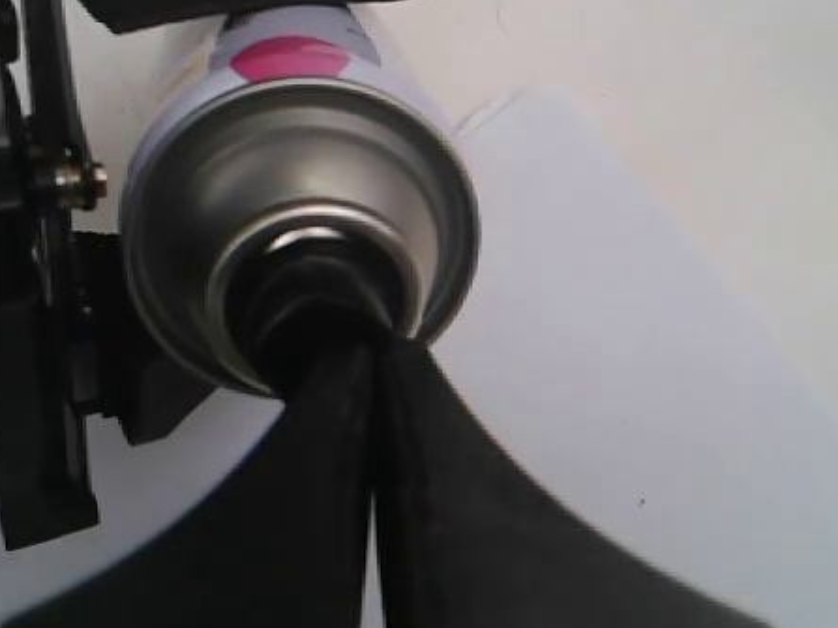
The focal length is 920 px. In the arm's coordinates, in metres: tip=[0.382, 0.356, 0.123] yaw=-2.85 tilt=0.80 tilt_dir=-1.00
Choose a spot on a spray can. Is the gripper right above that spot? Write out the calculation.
Spray can: at (306, 195)
Going straight down, the gripper lands at: (498, 529)
Offset right in the picture ≈ -0.012 m
Offset up in the picture ≈ 0.040 m
Picture right, in the arm's axes = (cos(yaw), sin(yaw)) = (cos(-2.85), sin(-2.85)) = (-0.958, -0.287)
Picture up, in the arm's axes = (-sin(yaw), cos(yaw)) = (0.287, -0.958)
Move = offset right · picture right + offset up · picture up = -0.012 · (-0.958, -0.287) + 0.040 · (0.287, -0.958) = (0.023, -0.035) m
Goal = tip + move = (0.382, 0.356) + (0.023, -0.035) = (0.405, 0.321) m
Distance to move = √(0.023² + (-0.035)²) = 0.042 m
Lined up (within 0.02 m)? 0.042 ≥ 0.02, so no
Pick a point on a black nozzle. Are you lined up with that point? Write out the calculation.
Black nozzle: at (295, 289)
Going straight down, the gripper lands at: (498, 529)
Offset right in the picture ≈ -0.012 m
Offset up in the picture ≈ 0.025 m
Picture right, in the arm's axes = (cos(yaw), sin(yaw)) = (cos(-2.85), sin(-2.85)) = (-0.958, -0.287)
Picture up, in the arm's axes = (-sin(yaw), cos(yaw)) = (0.287, -0.958)
Move = offset right · picture right + offset up · picture up = -0.012 · (-0.958, -0.287) + 0.025 · (0.287, -0.958) = (0.019, -0.021) m
Goal = tip + move = (0.382, 0.356) + (0.019, -0.021) = (0.401, 0.335) m
Distance to move = √(0.019² + (-0.021)²) = 0.028 m
Lined up (within 0.02 m)? 0.028 ≥ 0.02, so no
